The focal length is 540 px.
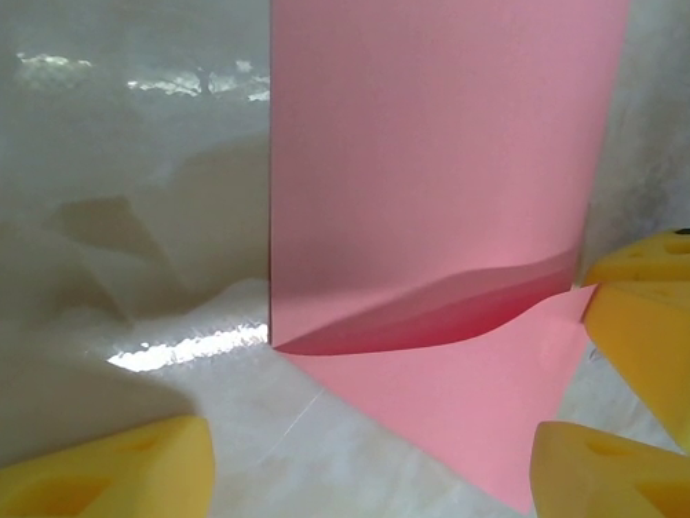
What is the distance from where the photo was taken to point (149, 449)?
0.259 feet

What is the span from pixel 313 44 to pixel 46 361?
0.061 meters

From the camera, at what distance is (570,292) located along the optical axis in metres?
0.156

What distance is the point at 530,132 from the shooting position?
0.126m

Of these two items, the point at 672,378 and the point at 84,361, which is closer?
the point at 84,361

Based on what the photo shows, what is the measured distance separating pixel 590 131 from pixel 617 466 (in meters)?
0.099

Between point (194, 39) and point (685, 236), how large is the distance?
140 millimetres

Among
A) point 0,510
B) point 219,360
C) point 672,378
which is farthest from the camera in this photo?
point 672,378

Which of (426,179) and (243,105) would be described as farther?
(426,179)

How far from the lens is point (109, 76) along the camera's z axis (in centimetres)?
6.9

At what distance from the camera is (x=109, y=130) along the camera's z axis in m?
0.072

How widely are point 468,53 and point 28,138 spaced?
78mm

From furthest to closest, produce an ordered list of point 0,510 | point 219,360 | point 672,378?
point 672,378 > point 219,360 > point 0,510

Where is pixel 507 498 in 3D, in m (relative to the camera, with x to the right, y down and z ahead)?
(0.057, 0.084, 0.189)

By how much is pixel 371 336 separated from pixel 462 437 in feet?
0.193

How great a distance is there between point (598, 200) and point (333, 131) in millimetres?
101

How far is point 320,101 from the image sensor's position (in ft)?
0.292

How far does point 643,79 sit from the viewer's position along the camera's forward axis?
0.493 feet

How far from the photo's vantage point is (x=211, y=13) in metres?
0.074

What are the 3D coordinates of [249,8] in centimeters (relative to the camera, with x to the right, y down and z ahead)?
(-1.3, -3.6, 7.7)

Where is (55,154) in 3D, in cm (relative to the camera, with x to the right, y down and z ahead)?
(-3.6, -1.3, 6.9)

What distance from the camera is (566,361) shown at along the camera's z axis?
0.181 meters

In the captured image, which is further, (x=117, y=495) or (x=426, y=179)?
(x=426, y=179)
